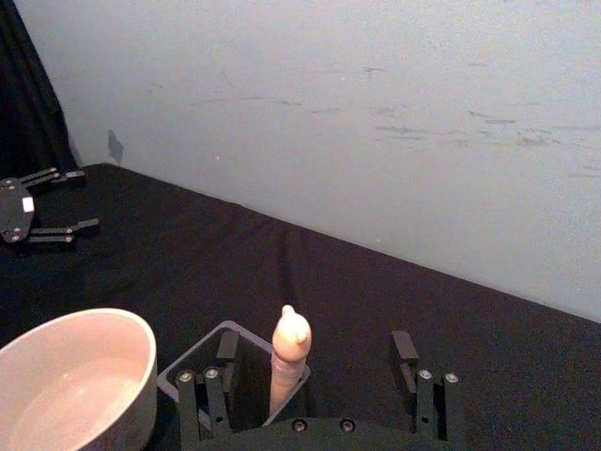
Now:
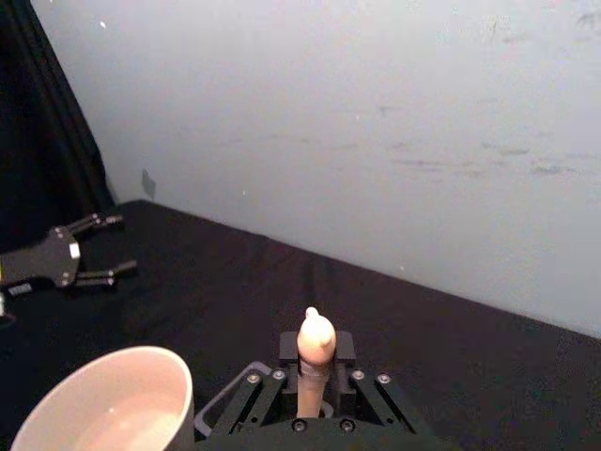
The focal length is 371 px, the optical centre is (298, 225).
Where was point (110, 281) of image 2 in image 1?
[68, 239]
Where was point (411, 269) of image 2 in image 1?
[388, 241]
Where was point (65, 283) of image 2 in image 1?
[16, 238]
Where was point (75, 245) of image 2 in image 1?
[29, 199]
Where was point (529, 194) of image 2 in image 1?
[512, 167]
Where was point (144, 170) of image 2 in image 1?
[110, 131]
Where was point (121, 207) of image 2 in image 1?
[84, 168]
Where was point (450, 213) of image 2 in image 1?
[431, 184]
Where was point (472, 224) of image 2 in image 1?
[453, 196]
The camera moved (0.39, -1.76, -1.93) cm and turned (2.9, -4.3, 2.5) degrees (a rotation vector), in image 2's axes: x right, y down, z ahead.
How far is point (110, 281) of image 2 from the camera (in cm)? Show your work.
Same point in image 1: (68, 239)
Lens distortion: small
With the camera's turn undone = (68, 239) rotated by (-2.9, 4.3, -2.5) degrees = (105, 266)
Shift in y = 266 − 281 = -15 px
Pixels from centre = 266 − 225 = 41 px
Depth = (focal length × move down − pixels from centre × move ahead) / shift = (371 × (-1.76) − 41 × (-1.93)) / (-15) = (-652.96 − (-79.13)) / (-15) = -573.83 / (-15) = 38.3 cm
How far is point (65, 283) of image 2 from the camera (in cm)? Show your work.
Same point in image 1: (16, 238)
Lens distortion: small
With the camera's turn undone = (16, 238) rotated by (-2.9, 4.3, -2.5) degrees = (58, 267)
Shift in y = 267 − 283 = -16 px
Pixels from centre = 267 − 225 = 42 px
Depth = (focal length × move down − pixels from centre × move ahead) / shift = (371 × (-1.76) − 42 × (-1.93)) / (-16) = (-652.96 − (-81.06)) / (-16) = -571.9 / (-16) = 35.7 cm
